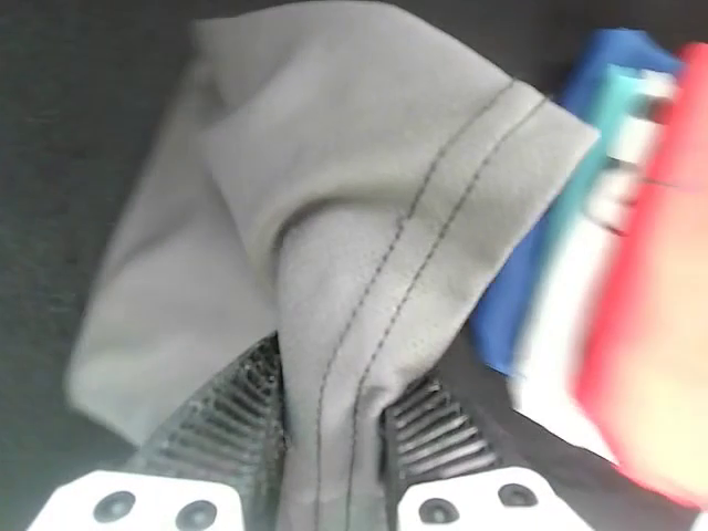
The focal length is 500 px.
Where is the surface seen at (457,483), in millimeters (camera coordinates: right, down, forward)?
(11, 28, 65)

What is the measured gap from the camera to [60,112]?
8.54 inches

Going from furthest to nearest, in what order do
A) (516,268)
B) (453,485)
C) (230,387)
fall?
1. (516,268)
2. (230,387)
3. (453,485)

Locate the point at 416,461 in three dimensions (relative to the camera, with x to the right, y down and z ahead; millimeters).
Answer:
(7, 28, 72)

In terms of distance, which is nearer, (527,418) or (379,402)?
(379,402)

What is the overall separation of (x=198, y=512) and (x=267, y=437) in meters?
0.017

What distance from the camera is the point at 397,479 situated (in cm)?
6.9

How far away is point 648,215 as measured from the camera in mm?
167

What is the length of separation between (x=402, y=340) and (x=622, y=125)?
14.8 cm

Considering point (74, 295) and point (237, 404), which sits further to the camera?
point (74, 295)

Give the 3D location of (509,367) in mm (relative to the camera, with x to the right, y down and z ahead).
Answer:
(58, 42, 206)

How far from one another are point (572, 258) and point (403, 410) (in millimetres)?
130

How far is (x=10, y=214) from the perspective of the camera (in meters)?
0.219

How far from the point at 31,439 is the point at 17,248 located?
8.6cm

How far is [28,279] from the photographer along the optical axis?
0.221 m

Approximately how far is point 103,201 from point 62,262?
3.3cm

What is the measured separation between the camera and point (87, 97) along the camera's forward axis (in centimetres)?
21.7

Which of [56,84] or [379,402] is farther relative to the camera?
[56,84]

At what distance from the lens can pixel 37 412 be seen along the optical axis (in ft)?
0.736

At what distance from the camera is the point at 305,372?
0.280 ft

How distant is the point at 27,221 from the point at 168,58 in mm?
95

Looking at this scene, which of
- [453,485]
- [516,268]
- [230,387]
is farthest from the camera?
[516,268]

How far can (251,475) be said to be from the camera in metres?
0.069
